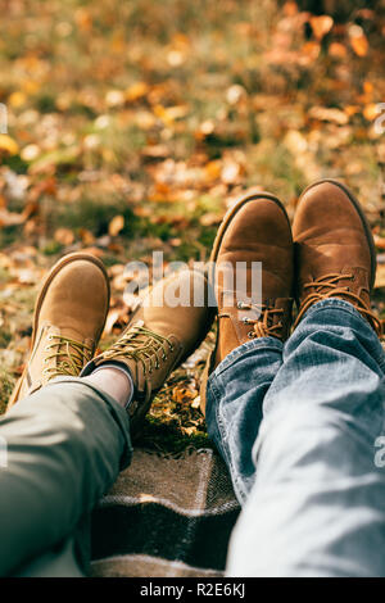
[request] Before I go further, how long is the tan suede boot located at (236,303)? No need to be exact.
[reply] 11 in
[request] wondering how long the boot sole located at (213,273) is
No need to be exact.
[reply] 11 in
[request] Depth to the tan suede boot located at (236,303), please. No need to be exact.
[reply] 35 in
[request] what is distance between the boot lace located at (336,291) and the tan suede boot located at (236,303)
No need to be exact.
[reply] 5 in
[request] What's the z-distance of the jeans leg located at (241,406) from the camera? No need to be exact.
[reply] 29 in
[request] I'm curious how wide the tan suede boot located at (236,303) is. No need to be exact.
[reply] 4 in
